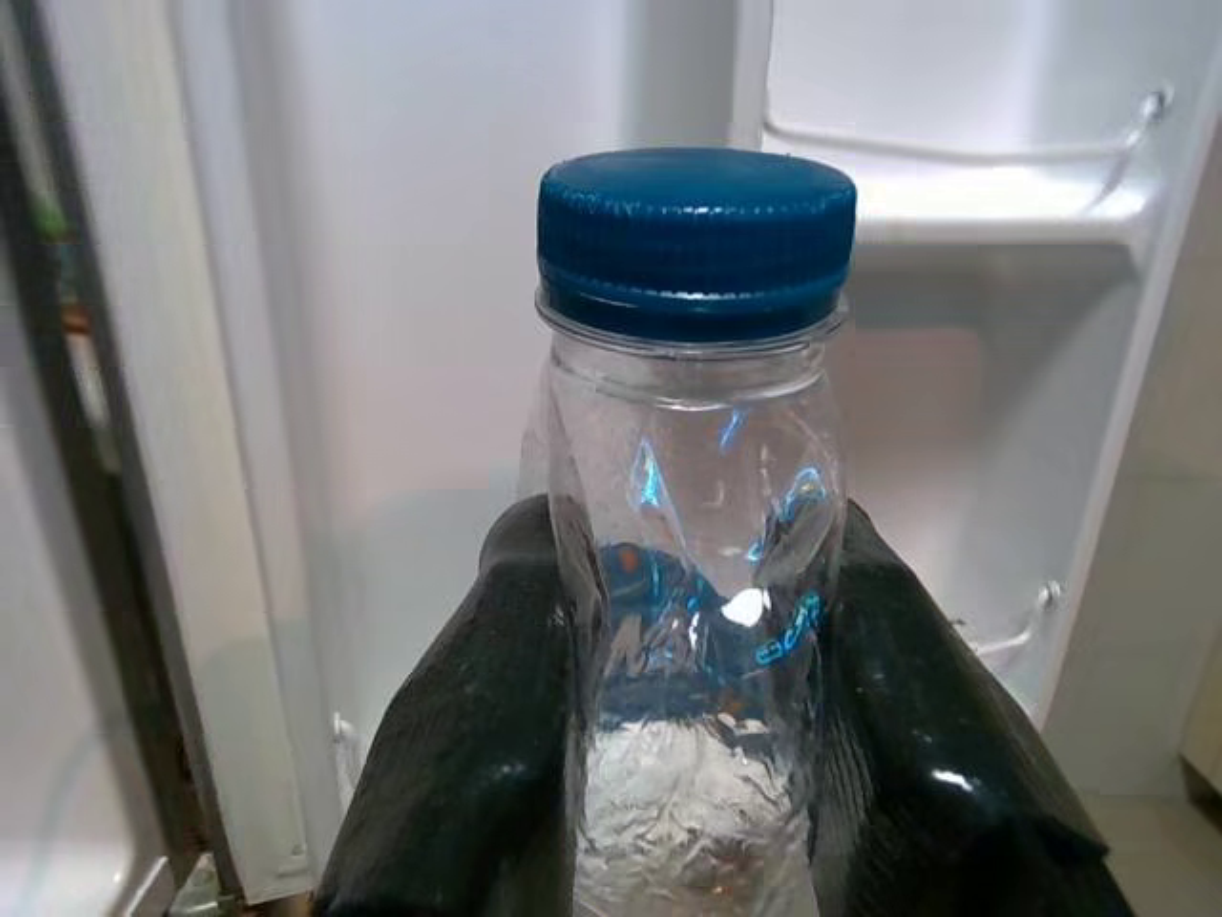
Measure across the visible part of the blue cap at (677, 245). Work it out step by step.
Physical size ≈ 2.8 cm
Edges: (537, 245), (852, 245)
Size in the image = 852 - 537 = 315 px
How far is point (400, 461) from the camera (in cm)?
27.8
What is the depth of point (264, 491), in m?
0.253
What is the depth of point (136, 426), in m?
0.228
